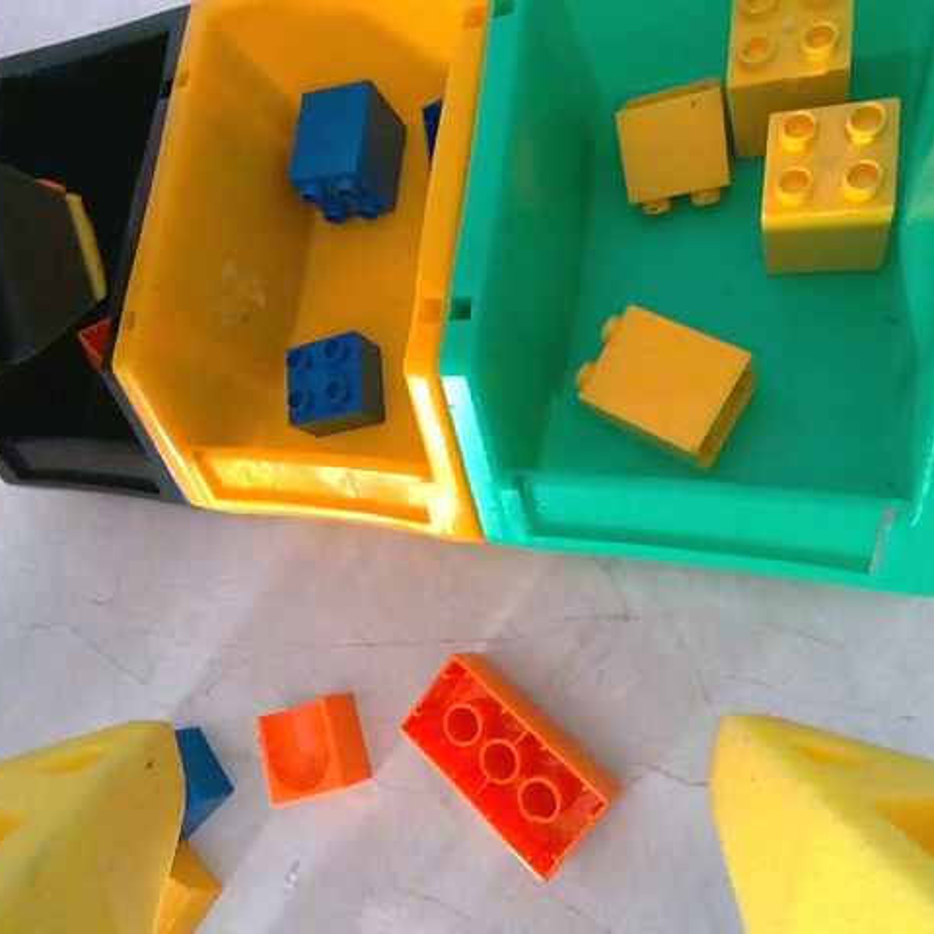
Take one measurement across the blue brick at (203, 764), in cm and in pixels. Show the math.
Real size ≈ 3.2 cm
Edge pixels: (202, 733), (207, 819)
Size in the image = √((207 − 202)² + (819 − 733)²) = 86 px
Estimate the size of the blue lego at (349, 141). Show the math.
Real size ≈ 5.2 cm
Edge pixels: (337, 223), (359, 83)
Size in the image = √((359 − 337)² + (223 − 83)²) = 142 px
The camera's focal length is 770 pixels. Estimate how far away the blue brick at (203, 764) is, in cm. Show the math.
Depth = focal length × real size / size in the image = 770 × 3.2 / 86 = 28.7 cm
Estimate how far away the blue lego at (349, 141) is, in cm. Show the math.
Depth = focal length × real size / size in the image = 770 × 5.2 / 142 = 28.2 cm
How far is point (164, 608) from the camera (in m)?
0.334
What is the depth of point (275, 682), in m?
0.301
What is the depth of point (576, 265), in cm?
26.3
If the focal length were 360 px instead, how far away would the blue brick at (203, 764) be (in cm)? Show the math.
Depth = focal length × real size / size in the image = 360 × 3.2 / 86 = 13.4 cm
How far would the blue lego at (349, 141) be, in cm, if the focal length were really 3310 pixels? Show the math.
Depth = focal length × real size / size in the image = 3310 × 5.2 / 142 = 121.2 cm
